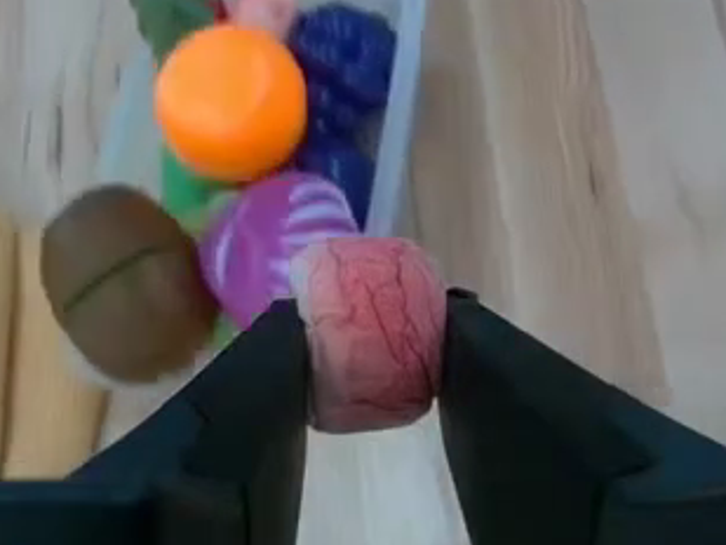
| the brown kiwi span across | 1.8 in |
